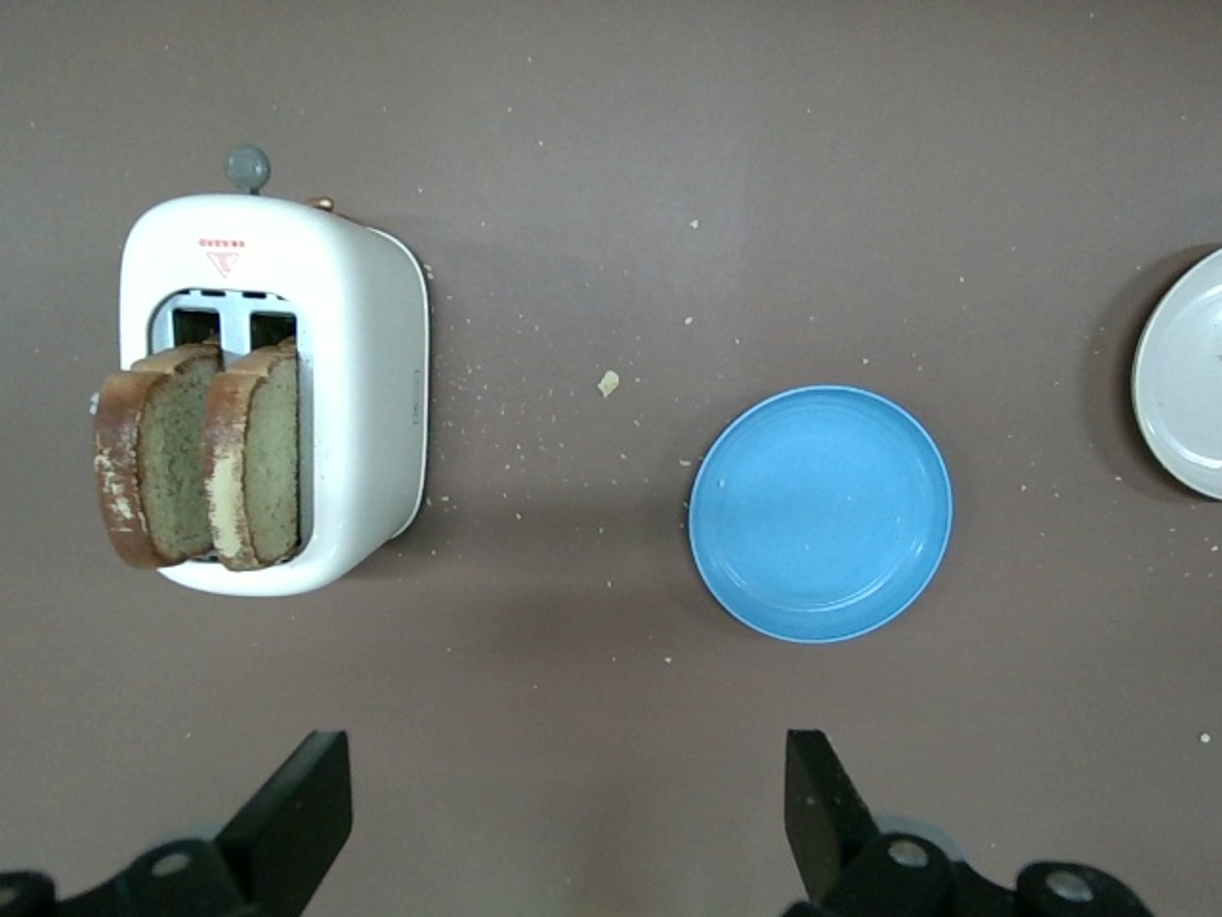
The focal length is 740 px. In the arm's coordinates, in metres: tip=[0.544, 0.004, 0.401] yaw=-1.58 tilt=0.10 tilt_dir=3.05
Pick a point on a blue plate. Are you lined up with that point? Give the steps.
Blue plate: pixel (821, 495)
Spot straight below the gripper: (608, 445)
Gap right in the image: about 0.163 m
Gap up in the image: about -0.040 m
Image right, in the arm's axes = (cos(yaw), sin(yaw)) = (cos(-1.58), sin(-1.58)) = (-0.009, -1.000)
Image up, in the arm's axes = (-sin(yaw), cos(yaw)) = (1.000, -0.009)
Move = gap right * image right + gap up * image up = 0.163 * (-0.009, -1.000) + (-0.040) * (1.000, -0.009) = (-0.041, -0.163) m
Target = tip + move = (0.544, 0.004) + (-0.041, -0.163) = (0.503, -0.159) m
Length of the move = sqrt((-0.041)^2 + (-0.163)^2) = 0.168 m
Lined up (within 0.02 m)? 0.168 >= 0.02, so no
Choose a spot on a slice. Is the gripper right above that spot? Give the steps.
Slice: pixel (149, 405)
Spot straight below the gripper: (608, 445)
Gap right in the image: about -0.206 m
Gap up in the image: about 0.059 m
Image right, in the arm's axes = (cos(yaw), sin(yaw)) = (cos(-1.58), sin(-1.58)) = (-0.009, -1.000)
Image up, in the arm's axes = (-sin(yaw), cos(yaw)) = (1.000, -0.009)
Move = gap right * image right + gap up * image up = -0.206 * (-0.009, -1.000) + 0.059 * (1.000, -0.009) = (0.061, 0.205) m
Target = tip + move = (0.544, 0.004) + (0.061, 0.205) = (0.605, 0.209) m
Length of the move = sqrt(0.061^2 + 0.205^2) = 0.214 m
Lined up (within 0.02 m)? 0.214 >= 0.02, so no
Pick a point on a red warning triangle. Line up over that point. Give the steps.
Red warning triangle: pixel (222, 258)
Spot straight below the gripper: (608, 445)
Gap right in the image: about -0.196 m
Gap up in the image: about 0.129 m
Image right, in the arm's axes = (cos(yaw), sin(yaw)) = (cos(-1.58), sin(-1.58)) = (-0.009, -1.000)
Image up, in the arm's axes = (-sin(yaw), cos(yaw)) = (1.000, -0.009)
Move = gap right * image right + gap up * image up = -0.196 * (-0.009, -1.000) + 0.129 * (1.000, -0.009) = (0.131, 0.195) m
Target = tip + move = (0.544, 0.004) + (0.131, 0.195) = (0.675, 0.199) m
Length of the move = sqrt(0.131^2 + 0.195^2) = 0.235 m
Lined up before the move (within 0.02 m)? 0.235 >= 0.02, so no
